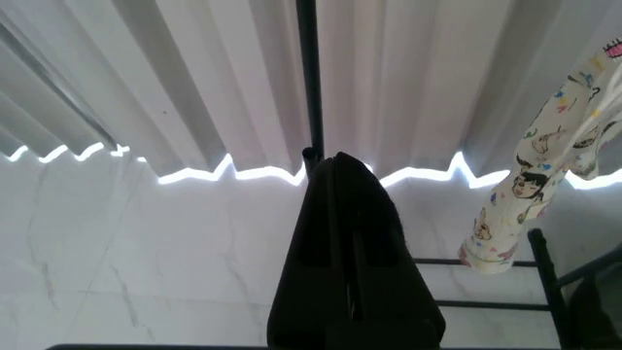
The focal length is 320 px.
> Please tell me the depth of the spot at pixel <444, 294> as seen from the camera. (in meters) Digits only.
1.083
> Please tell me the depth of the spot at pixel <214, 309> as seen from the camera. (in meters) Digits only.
1.141
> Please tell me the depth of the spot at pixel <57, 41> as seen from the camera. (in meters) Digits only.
0.828
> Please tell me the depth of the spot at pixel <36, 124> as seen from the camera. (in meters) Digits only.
1.333
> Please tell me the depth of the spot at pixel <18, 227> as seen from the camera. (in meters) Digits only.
1.369
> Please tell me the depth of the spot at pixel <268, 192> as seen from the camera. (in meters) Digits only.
1.335
